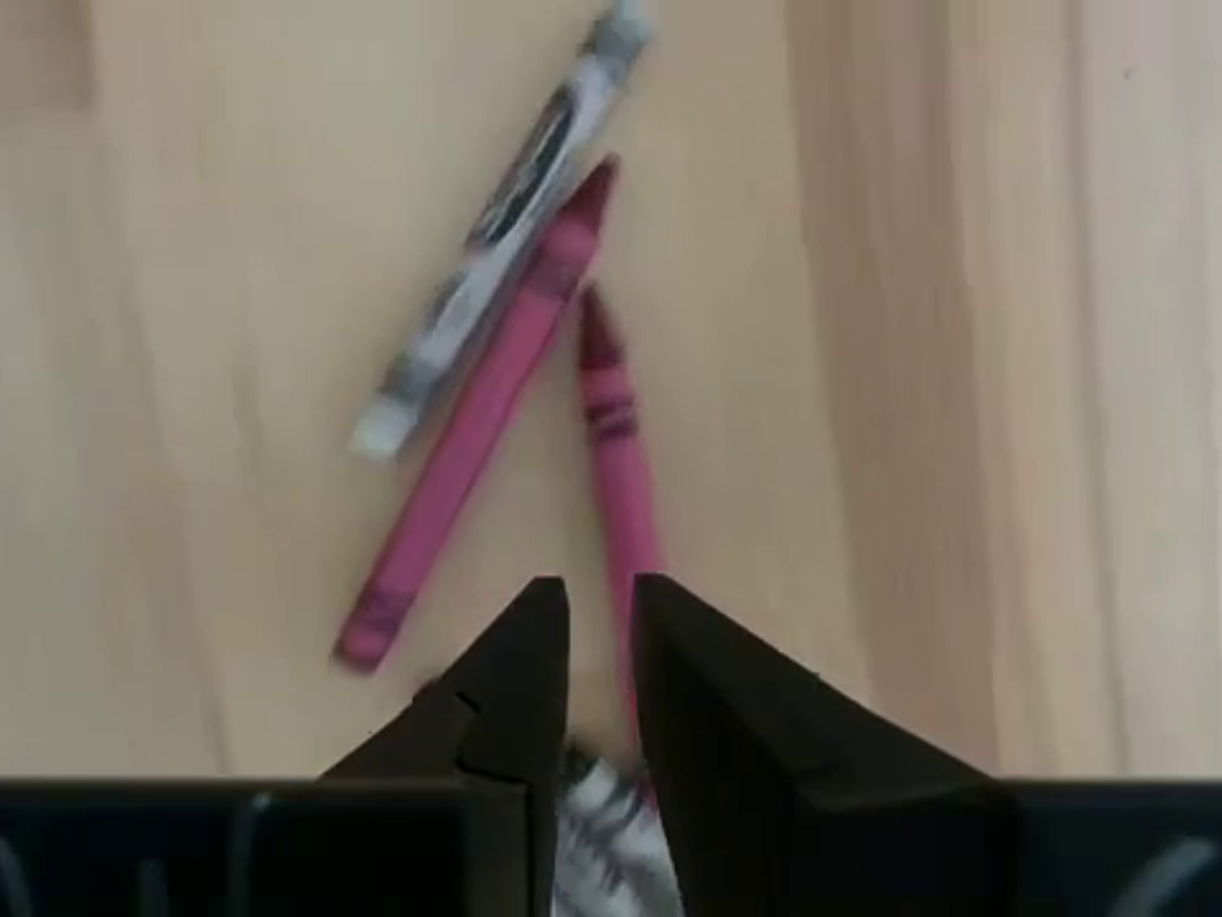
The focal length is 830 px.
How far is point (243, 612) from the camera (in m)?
0.137
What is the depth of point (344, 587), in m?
0.139
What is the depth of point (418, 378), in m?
0.129
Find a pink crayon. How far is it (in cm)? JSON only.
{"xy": [566, 250], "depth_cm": 12.9}
